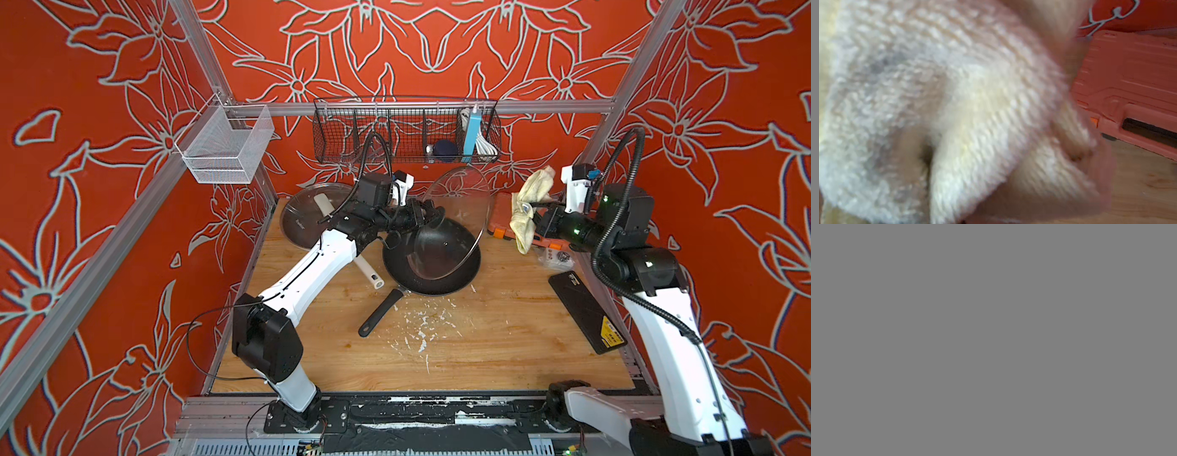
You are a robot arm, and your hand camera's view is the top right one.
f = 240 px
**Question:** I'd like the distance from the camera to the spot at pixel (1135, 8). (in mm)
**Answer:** 553 mm

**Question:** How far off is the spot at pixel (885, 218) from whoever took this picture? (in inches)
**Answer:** 2.7 in

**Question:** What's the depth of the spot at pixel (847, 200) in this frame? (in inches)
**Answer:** 2.5 in

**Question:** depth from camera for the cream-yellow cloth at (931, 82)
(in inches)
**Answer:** 2.3 in

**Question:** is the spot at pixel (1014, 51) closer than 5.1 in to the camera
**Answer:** yep

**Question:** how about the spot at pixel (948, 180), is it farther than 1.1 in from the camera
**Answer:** yep

